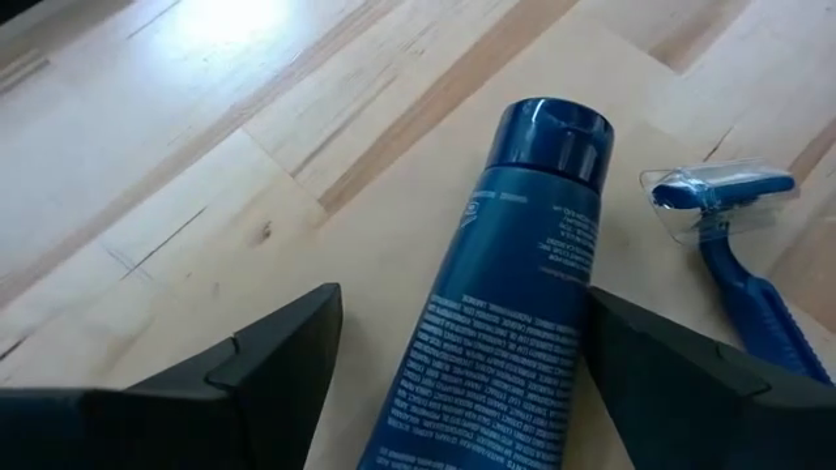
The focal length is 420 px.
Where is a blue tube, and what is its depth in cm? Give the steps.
Position in the image: (503, 313)
Edges: (438, 274), (581, 333)
Size in pixels = sqrt((581 - 438)**2 + (333 - 274)**2) = 155 px
Actual size ~ 3.3 cm
Depth = focal length * actual size / size in pixels = 420 * 3.3 / 155 = 8.9 cm
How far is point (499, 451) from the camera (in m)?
0.081
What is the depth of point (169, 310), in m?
0.110
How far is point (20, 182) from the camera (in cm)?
12.3
